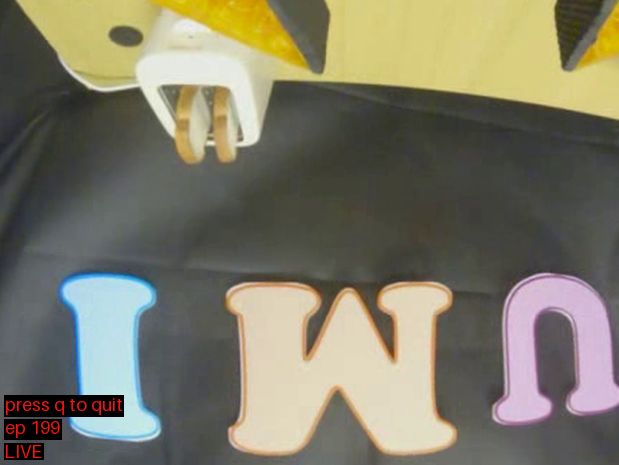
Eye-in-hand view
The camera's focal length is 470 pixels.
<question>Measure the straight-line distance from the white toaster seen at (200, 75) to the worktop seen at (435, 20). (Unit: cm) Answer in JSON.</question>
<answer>{"value_cm": 28}</answer>
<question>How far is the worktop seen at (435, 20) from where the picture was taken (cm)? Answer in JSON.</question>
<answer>{"value_cm": 48}</answer>
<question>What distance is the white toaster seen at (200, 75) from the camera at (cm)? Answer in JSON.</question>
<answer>{"value_cm": 40}</answer>
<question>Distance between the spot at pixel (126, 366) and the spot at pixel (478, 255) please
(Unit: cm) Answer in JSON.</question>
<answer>{"value_cm": 61}</answer>
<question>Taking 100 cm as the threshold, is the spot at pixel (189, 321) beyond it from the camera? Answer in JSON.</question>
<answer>{"value": false}</answer>
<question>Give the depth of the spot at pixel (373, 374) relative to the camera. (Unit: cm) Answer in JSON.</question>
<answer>{"value_cm": 65}</answer>
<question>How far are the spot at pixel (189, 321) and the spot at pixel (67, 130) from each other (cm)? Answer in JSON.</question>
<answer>{"value_cm": 44}</answer>
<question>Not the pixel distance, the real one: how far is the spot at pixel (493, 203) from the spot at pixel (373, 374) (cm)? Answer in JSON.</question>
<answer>{"value_cm": 38}</answer>
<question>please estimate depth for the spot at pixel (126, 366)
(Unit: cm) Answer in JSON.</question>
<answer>{"value_cm": 68}</answer>
